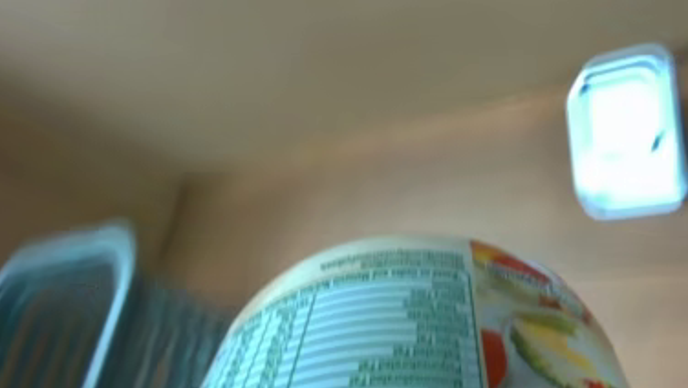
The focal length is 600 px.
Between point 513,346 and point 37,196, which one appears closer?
point 513,346

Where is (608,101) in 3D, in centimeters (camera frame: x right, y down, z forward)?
(24.6, -8.6, 52.7)

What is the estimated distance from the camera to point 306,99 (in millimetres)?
809

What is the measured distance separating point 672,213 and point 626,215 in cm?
4.2

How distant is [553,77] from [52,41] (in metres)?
0.618

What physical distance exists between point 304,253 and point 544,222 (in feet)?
1.131

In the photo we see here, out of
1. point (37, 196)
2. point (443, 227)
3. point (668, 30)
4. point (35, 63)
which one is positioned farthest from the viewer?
point (37, 196)

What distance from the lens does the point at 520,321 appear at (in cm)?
7.3

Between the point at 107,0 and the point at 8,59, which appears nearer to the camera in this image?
the point at 107,0

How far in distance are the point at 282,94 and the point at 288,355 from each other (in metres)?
0.756

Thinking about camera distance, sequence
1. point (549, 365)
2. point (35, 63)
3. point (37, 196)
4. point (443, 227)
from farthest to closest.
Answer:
point (37, 196) > point (35, 63) > point (443, 227) > point (549, 365)

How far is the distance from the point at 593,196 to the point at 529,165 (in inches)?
4.27

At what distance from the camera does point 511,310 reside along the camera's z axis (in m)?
0.075

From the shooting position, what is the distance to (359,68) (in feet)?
2.386

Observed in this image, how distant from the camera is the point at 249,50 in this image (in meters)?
0.733

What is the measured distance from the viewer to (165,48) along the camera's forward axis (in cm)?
76.0

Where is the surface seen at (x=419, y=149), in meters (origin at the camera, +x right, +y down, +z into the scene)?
(0.101, -0.058, 0.768)

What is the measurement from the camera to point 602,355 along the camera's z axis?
77mm

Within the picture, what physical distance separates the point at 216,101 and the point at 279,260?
0.780 feet

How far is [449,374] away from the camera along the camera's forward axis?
65 mm

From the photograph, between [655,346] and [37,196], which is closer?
[655,346]

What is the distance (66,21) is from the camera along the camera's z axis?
0.745 metres

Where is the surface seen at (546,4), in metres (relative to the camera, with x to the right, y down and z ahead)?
(0.202, -0.188, 0.572)
